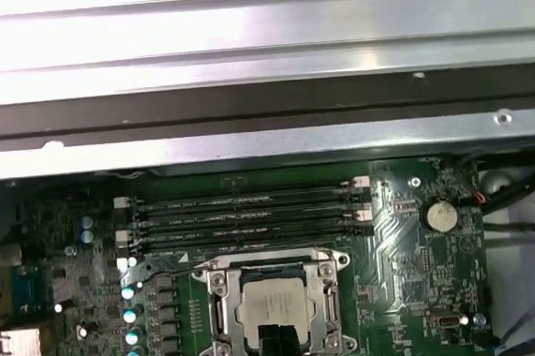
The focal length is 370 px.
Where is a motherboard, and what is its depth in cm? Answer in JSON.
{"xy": [148, 275], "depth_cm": 24.1}
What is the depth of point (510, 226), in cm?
26.1
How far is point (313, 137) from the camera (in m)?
0.093
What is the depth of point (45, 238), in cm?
24.0
